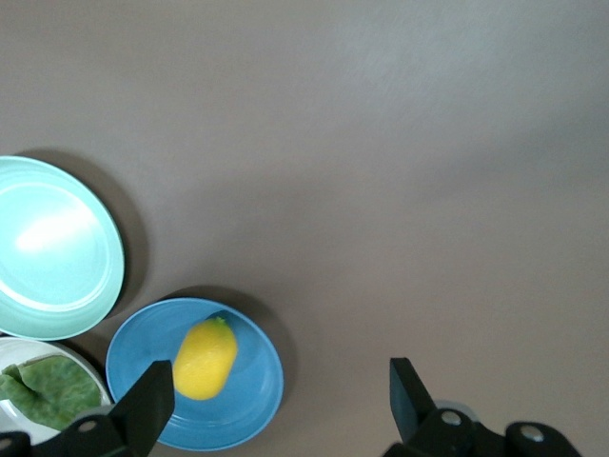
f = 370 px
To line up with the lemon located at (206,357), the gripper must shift left.
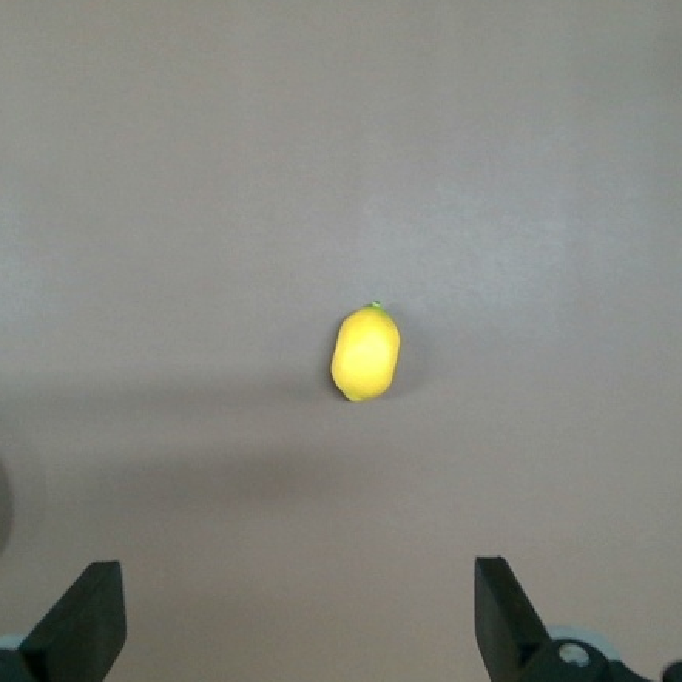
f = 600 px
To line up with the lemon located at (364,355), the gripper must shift right.
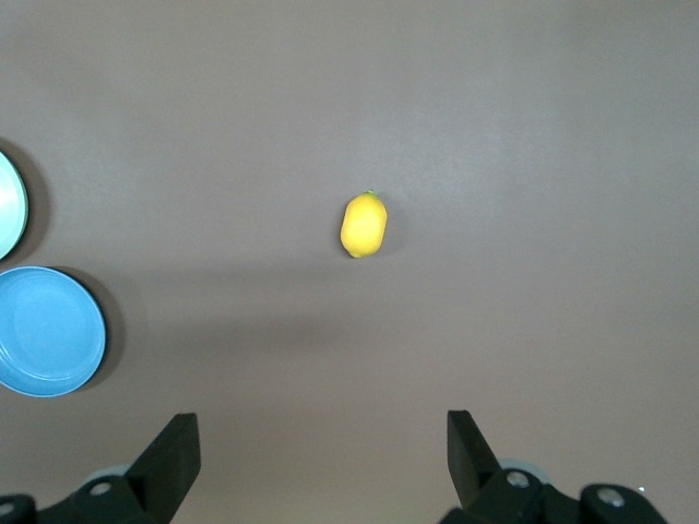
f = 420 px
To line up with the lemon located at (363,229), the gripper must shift right.
